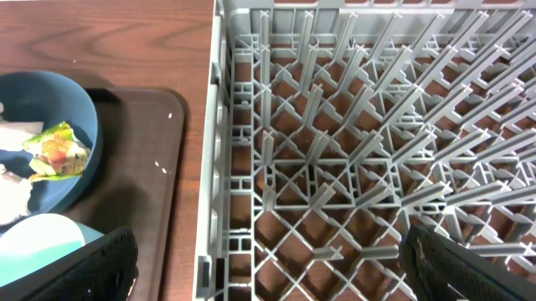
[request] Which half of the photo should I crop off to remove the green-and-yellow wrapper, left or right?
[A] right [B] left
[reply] [B] left
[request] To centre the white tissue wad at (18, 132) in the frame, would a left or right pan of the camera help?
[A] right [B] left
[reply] [B] left
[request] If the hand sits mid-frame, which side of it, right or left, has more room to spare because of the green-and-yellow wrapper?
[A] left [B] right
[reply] [B] right
